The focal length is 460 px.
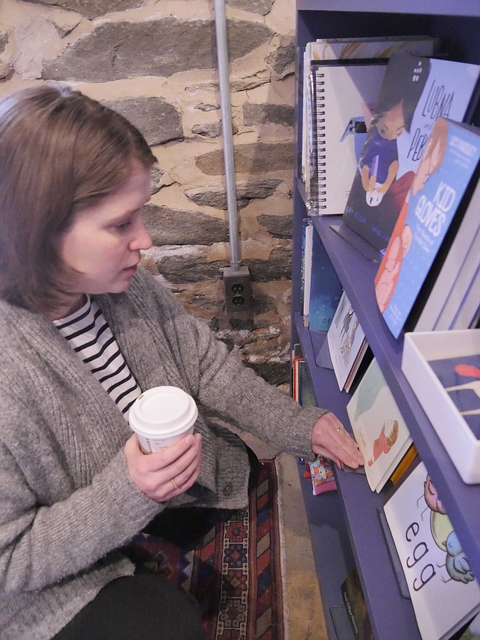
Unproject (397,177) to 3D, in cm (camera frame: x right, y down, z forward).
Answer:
(27, -24, 78)

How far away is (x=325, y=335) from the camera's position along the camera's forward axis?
4.29 feet

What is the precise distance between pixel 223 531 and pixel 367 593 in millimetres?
803

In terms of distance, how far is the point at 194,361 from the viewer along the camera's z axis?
1.10 m

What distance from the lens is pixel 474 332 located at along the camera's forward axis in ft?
1.78

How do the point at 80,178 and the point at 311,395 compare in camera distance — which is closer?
the point at 80,178

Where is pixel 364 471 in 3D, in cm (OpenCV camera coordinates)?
(26, 31, 94)

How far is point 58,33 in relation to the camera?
1.16 meters

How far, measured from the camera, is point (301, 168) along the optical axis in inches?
46.6

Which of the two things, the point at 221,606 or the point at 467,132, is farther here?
the point at 221,606

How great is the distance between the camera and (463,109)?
64cm

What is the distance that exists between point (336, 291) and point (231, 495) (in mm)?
599

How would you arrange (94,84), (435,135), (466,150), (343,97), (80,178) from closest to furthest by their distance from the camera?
1. (466,150)
2. (435,135)
3. (80,178)
4. (343,97)
5. (94,84)

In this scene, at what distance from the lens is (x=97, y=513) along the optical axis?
2.58 feet

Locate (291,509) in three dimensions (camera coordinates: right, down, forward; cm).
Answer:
(17, 64, 155)

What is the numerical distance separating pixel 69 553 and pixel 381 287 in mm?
678

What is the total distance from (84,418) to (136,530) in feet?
0.73

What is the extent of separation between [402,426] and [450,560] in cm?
21

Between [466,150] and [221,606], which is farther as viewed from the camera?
[221,606]

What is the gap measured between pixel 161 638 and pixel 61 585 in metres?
0.22

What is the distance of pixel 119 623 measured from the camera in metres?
0.88

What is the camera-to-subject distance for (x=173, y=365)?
104cm

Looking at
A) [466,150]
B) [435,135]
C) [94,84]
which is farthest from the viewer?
[94,84]
